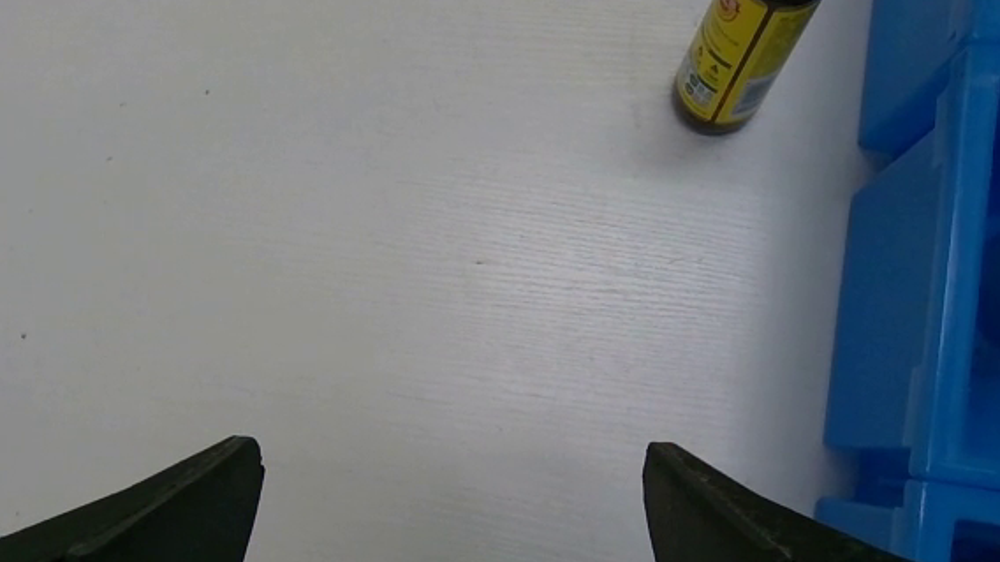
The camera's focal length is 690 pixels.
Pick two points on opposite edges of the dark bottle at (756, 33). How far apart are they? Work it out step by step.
Real size ≈ 3.8 cm
Endpoints: (710, 9), (791, 52)
Apparent size = √((791 − 710)² + (52 − 9)²) = 92 px
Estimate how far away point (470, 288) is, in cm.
35.6
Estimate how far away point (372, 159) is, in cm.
36.7
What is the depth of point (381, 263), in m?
0.361
